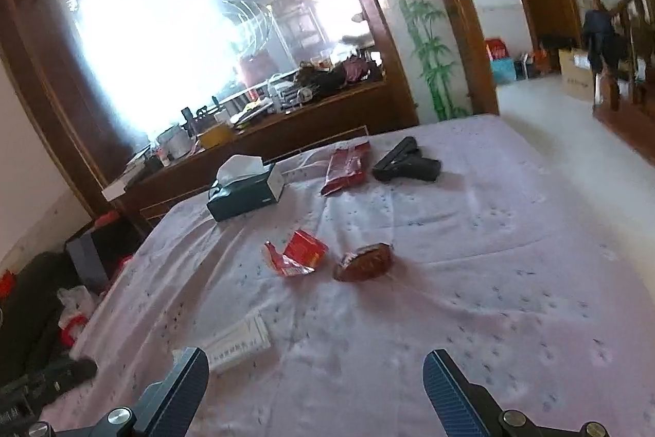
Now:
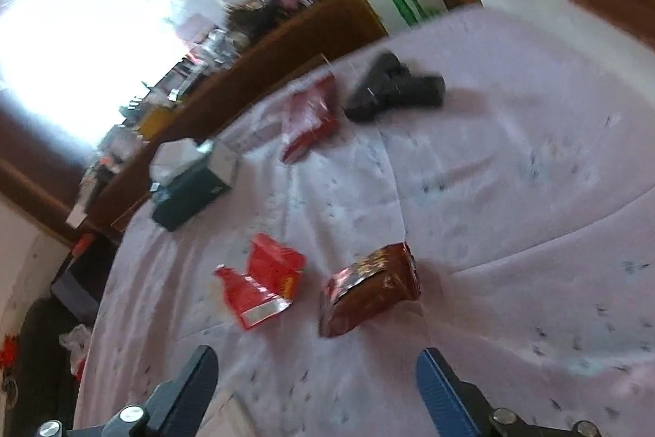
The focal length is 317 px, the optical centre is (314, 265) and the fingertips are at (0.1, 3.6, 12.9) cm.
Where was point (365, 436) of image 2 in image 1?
[347, 339]
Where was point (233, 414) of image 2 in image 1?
[257, 328]
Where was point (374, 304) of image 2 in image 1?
[366, 268]
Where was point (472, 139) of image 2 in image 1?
[447, 202]
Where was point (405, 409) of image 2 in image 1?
[376, 327]
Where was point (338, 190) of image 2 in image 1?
[356, 216]
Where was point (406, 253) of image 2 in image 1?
[390, 249]
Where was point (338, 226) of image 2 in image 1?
[352, 235]
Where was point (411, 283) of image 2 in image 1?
[389, 262]
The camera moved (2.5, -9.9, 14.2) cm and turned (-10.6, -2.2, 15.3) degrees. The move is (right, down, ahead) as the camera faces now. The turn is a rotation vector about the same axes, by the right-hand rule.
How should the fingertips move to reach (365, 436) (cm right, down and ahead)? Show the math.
Same point in image 1: (347, 339)
Lens distortion: too large to triangulate
Estimated depth ≈ 16.8 cm
Right of the camera ≈ 3.0 cm
Down from the camera ≈ 10.3 cm
Offset = (right, down, depth) - fingertips = (3.0, 10.3, 16.8) - (0.1, 3.6, 12.9) = (2.9, 6.7, 3.9) cm
Between the fingers? no
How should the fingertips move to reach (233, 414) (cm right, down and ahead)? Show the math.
Same point in image 1: (257, 328)
Lens distortion: too large to triangulate
Estimated depth ≈ 21.9 cm
Right of the camera ≈ -6.3 cm
Down from the camera ≈ 11.5 cm
Offset = (right, down, depth) - fingertips = (-6.3, 11.5, 21.9) - (0.1, 3.6, 12.9) = (-6.4, 7.9, 9.0) cm
Between the fingers? no
